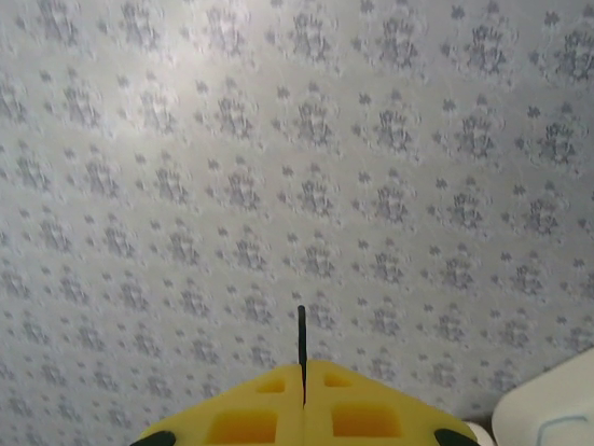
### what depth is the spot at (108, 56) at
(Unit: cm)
44

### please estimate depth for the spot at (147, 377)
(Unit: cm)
65

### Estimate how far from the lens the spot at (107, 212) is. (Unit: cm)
53

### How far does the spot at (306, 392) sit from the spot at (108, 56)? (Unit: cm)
47

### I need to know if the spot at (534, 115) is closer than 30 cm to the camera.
no

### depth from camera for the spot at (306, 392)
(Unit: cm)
8

